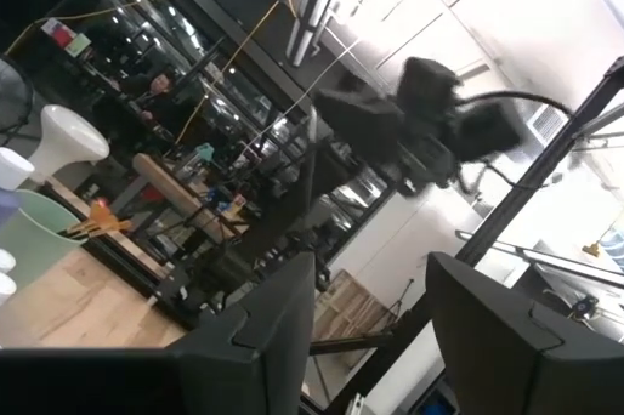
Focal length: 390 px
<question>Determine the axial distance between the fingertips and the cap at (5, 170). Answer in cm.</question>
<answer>18.7 cm</answer>
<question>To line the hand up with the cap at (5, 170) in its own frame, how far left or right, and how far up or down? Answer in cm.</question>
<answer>left 26.6 cm, then down 2.4 cm</answer>
